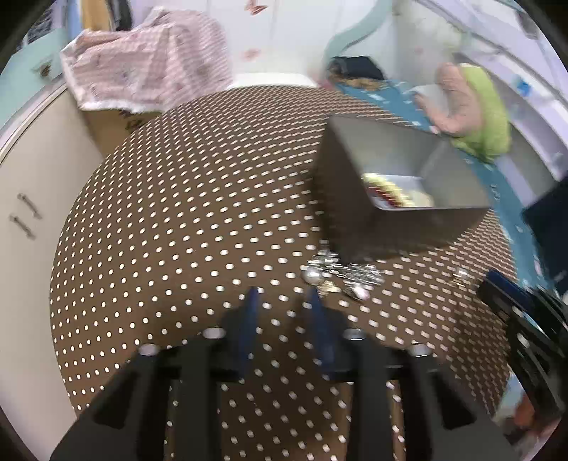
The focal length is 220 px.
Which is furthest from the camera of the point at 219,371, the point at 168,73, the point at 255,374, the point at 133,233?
the point at 168,73

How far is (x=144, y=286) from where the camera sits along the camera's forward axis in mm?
133

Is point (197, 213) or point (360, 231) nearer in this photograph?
point (360, 231)

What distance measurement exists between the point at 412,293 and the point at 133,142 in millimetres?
347

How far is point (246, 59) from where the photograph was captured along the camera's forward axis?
41.61 inches

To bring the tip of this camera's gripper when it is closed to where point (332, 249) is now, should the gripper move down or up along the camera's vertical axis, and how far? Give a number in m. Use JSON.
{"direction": "up", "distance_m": 0.026}

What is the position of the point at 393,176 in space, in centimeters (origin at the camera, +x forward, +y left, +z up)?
(21.8, -12.1, 7.0)

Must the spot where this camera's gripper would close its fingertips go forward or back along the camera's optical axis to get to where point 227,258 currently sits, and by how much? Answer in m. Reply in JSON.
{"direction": "forward", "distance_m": 0.022}

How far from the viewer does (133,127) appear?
641mm

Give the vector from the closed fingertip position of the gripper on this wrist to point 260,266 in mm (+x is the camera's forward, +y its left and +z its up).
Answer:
(22, 17, 15)

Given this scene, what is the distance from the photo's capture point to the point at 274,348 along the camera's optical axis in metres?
0.125

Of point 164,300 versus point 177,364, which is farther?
point 164,300

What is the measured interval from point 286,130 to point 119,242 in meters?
0.215

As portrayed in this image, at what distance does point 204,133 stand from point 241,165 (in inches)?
3.19

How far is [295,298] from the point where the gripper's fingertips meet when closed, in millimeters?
16

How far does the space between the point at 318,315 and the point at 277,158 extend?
166 millimetres

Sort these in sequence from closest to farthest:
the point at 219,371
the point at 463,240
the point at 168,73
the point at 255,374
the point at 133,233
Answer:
the point at 219,371 < the point at 255,374 < the point at 133,233 < the point at 463,240 < the point at 168,73

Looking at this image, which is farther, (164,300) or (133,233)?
(133,233)

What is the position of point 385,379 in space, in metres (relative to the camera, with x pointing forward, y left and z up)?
(0.052, -0.031, -0.043)

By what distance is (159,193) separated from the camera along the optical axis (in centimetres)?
17.5

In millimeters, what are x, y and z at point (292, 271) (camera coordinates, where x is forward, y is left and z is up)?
(154, -5, -23)

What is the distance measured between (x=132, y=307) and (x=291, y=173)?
0.586 feet

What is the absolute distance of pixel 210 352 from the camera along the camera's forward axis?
0.066 meters

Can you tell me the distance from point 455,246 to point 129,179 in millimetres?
351

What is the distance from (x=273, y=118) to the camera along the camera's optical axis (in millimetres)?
254

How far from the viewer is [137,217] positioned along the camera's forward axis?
160mm

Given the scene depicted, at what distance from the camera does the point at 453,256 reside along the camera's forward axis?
177mm
